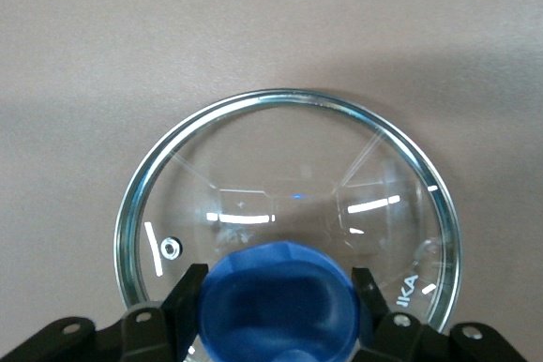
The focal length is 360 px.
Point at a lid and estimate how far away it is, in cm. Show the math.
Position in the image: (305, 168)
Edges: (126, 191), (456, 216)
Span in pixels = √((456 − 126)² + (216 − 191)²) = 331 px
Real span ≈ 16.2 cm
Distance = focal length × real span / span in pixels = 360 × 16.2 / 331 = 17.6 cm
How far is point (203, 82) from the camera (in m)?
0.194
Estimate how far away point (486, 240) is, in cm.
19.9
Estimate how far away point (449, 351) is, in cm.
10.4
